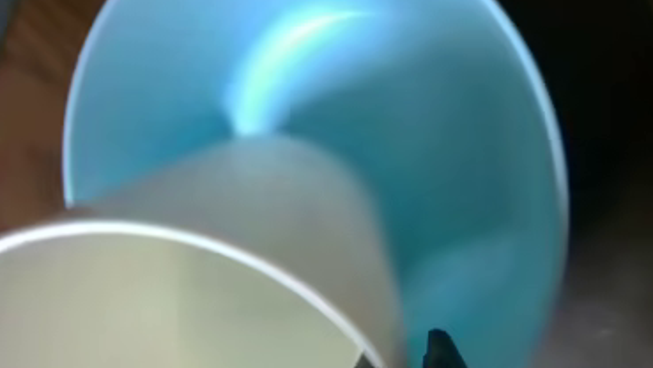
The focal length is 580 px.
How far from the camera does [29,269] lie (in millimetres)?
114

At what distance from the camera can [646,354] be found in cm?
13.4

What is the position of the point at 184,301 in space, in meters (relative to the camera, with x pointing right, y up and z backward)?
(-0.032, -0.027, -0.137)

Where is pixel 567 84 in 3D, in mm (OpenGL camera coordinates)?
(59, 25, -134)

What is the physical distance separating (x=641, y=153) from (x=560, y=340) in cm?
5.3

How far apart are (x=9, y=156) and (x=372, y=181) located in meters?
0.154

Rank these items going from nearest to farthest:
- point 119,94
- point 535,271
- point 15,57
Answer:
point 535,271
point 119,94
point 15,57

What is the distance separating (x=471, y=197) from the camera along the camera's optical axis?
14.3 cm

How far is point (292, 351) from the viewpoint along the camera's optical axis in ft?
0.454

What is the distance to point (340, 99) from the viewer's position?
157 millimetres

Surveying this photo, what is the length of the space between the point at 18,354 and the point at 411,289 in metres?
0.088

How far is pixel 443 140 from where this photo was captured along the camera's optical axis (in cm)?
14.5

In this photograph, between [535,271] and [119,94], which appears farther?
[119,94]

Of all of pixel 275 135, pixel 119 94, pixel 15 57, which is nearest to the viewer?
pixel 119 94

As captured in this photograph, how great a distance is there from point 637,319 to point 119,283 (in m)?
0.121

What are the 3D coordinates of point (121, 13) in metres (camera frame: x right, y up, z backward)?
(-0.045, 0.038, -0.134)

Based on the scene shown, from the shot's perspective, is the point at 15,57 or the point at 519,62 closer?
the point at 519,62

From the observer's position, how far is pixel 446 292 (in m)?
0.146

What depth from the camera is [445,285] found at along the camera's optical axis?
14.7 centimetres

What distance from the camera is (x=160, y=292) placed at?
0.134 metres

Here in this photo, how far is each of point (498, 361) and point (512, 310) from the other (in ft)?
0.042

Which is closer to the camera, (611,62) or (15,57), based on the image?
(611,62)
